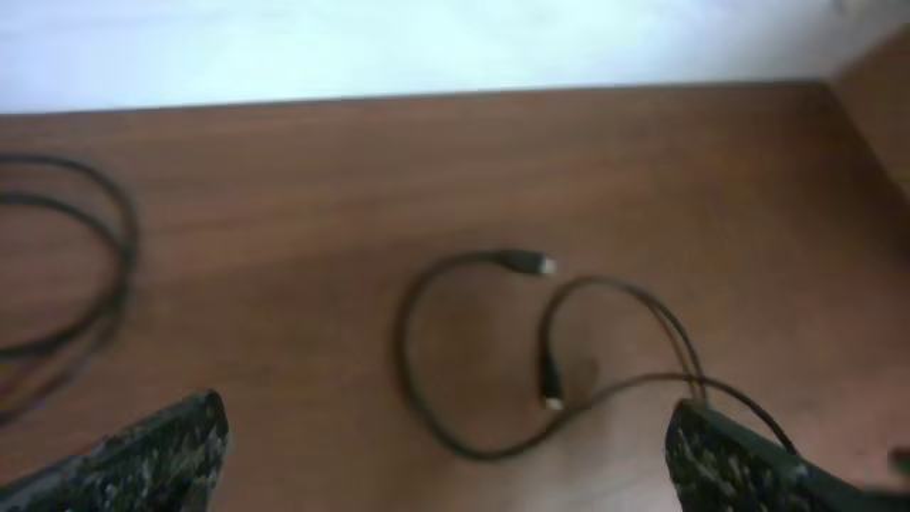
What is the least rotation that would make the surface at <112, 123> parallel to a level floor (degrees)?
0°
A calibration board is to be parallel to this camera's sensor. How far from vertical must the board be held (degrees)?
60°
